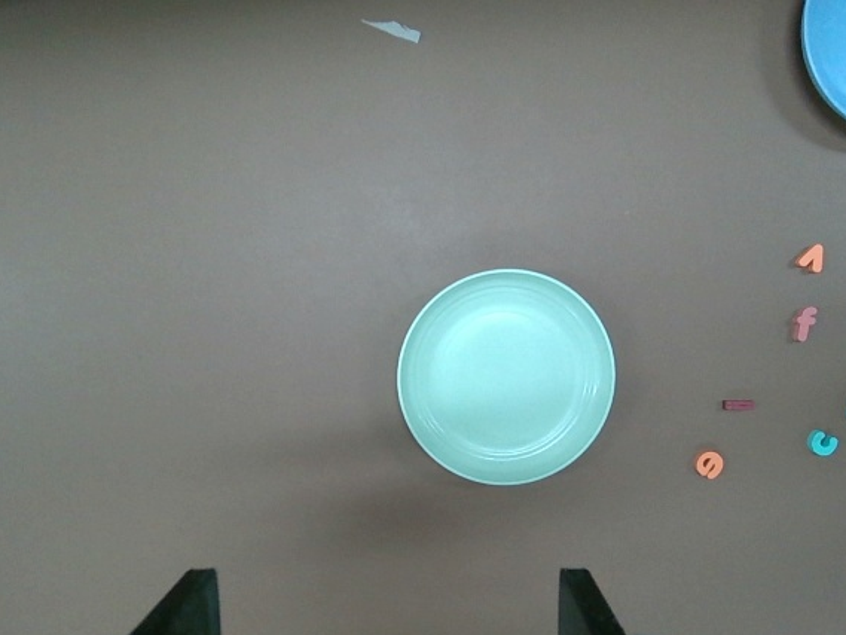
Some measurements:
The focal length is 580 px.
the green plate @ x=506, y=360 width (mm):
196
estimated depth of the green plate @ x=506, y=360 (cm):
53.8
